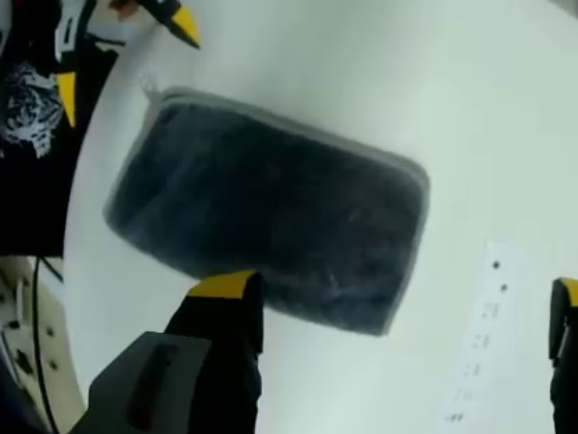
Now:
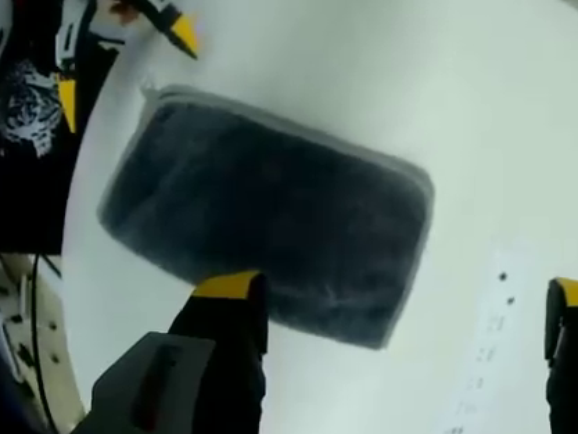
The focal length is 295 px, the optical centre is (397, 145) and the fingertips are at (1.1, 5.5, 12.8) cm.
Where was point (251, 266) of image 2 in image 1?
[250, 264]
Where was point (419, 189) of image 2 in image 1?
[415, 183]
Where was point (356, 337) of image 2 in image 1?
[359, 324]
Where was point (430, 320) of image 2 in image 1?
[427, 308]
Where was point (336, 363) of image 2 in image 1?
[337, 351]
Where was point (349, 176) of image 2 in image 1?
[346, 171]
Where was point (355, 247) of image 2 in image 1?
[354, 239]
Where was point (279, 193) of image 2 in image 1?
[279, 190]
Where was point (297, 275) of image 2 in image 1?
[300, 265]
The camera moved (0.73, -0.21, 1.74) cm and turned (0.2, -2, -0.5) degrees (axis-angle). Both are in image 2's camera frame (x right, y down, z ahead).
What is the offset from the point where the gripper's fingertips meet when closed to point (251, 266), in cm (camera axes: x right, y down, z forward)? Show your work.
Same point in image 1: (250, 264)
Lens distortion: too large to triangulate
Estimated depth ~ 22.7 cm
Right of the camera ~ -13.1 cm
Down from the camera ~ 11.0 cm
From the fingertips = (right, down, depth) - fingertips = (-13.1, 11.0, 22.7) - (1.1, 5.5, 12.8) = (-14.2, 5.5, 9.9) cm
Would closing now pinch that exact spot? no
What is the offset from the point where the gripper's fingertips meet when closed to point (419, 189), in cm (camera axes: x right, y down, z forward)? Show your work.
Same point in image 1: (415, 183)
Lens distortion: small
Without the rotation = (415, 183) rotated by (-0.2, 2, 0.5) degrees = (425, 184)
Disparity in x = 425 - 419 = 6 px, too small to triangulate
Estimated depth ~ 27.5 cm
Right of the camera = (x - centre x) * depth / focal length = (419 - 397) * 27.5 / 295 = 2.1 cm
Down from the camera = (y - centre y) * depth / focal length = (189 - 145) * 27.5 / 295 = 4.1 cm
From the fingertips = (right, down, depth) - fingertips = (2.1, 4.1, 27.5) - (1.1, 5.5, 12.8) = (1.0, -1.4, 14.7) cm
Would closing now pinch that exact spot? no
